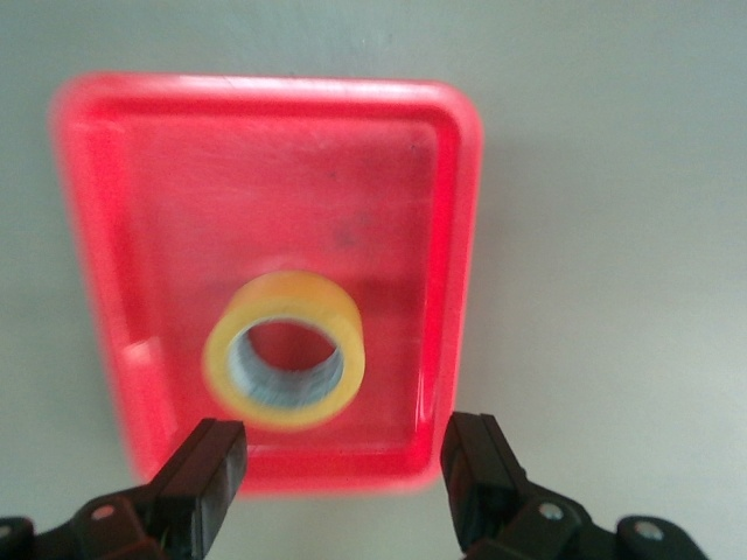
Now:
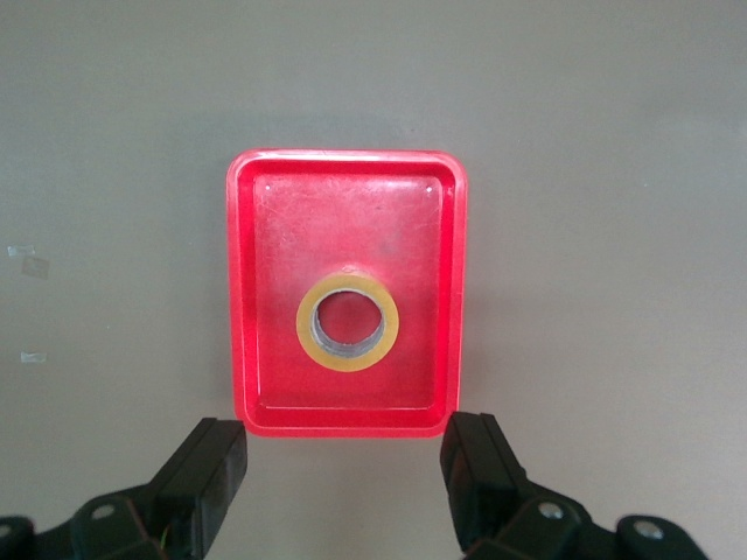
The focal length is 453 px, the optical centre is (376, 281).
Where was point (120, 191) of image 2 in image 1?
out of view
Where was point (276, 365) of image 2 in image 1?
[191, 402]
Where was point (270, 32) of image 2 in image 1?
out of view
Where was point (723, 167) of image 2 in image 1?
out of view
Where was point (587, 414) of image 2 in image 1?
[614, 445]
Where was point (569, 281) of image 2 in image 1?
[617, 283]
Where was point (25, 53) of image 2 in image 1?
out of view
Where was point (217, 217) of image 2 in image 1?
[64, 190]
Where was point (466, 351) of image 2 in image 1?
[462, 377]
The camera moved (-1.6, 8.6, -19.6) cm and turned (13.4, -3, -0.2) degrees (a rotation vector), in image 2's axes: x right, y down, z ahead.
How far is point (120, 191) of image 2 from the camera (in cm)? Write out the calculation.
Match in image 1: out of view, so can't triangulate
Depth by eye ≈ 52.1 cm
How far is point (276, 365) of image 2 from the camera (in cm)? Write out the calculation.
Match in image 1: (191, 402)
Lens distortion: small
Corrected for the turn = (191, 402) rotated by (-13.4, 3, 0.2) degrees = (201, 521)
Shift in y = 521 − 365 = 156 px
Pixels from centre = 521 − 281 = 240 px
Depth = (focal length × move down − pixels from centre × move ahead) ÷ shift = (453 × 8.6 − 240 × (-19.6)) ÷ 156 = (3895.8 − (-4704)) ÷ 156 = 8599.8 ÷ 156 = 55.1 cm
